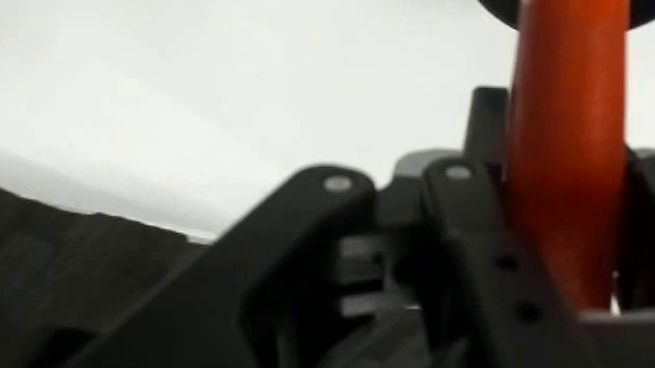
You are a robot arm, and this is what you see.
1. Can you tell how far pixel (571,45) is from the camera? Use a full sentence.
Seen from the camera, pixel (571,45) lies at a depth of 12.7 centimetres.
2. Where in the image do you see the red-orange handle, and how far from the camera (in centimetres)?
(572,57), 12.7 centimetres
